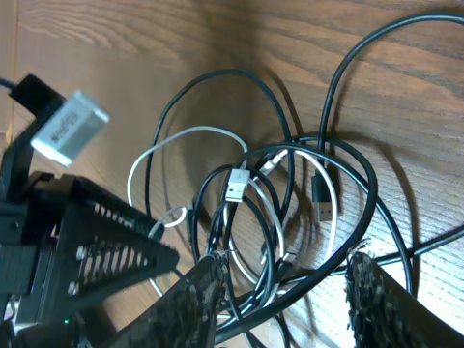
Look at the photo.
What's the end-to-end length of the pale tag? [mm]
=> close to 42 millimetres
